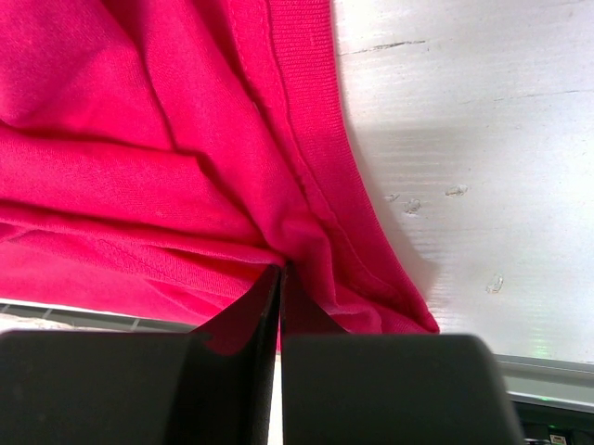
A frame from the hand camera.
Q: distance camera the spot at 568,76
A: The spot at 568,76 appears at a camera distance of 0.088m.
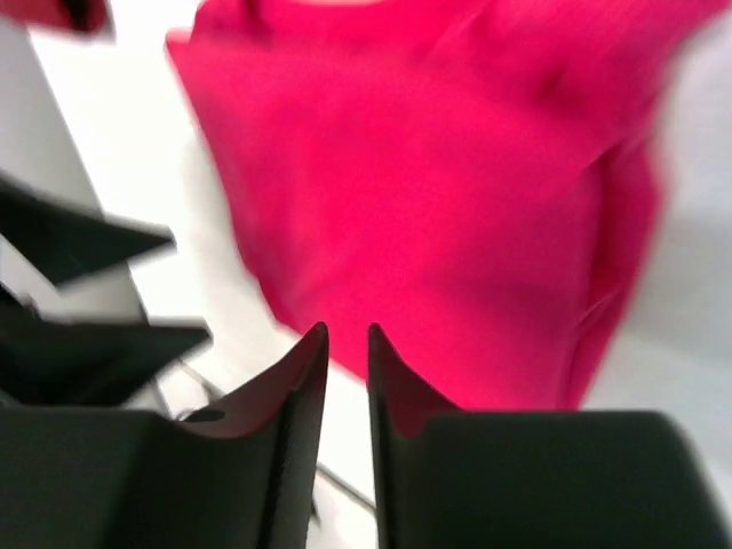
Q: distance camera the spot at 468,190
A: The spot at 468,190 appears at a camera distance of 0.177m.
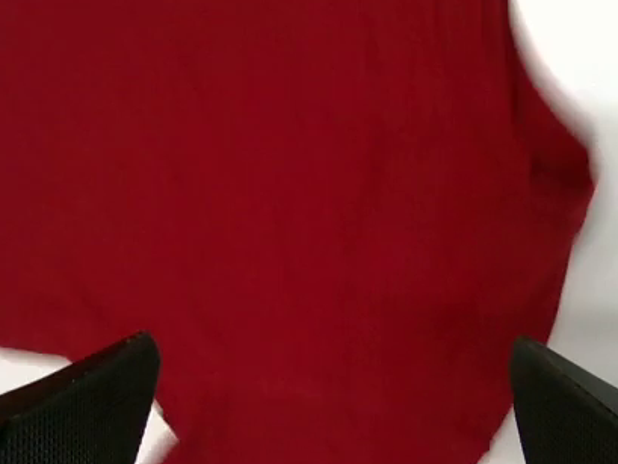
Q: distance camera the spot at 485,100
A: The spot at 485,100 appears at a camera distance of 0.237m.
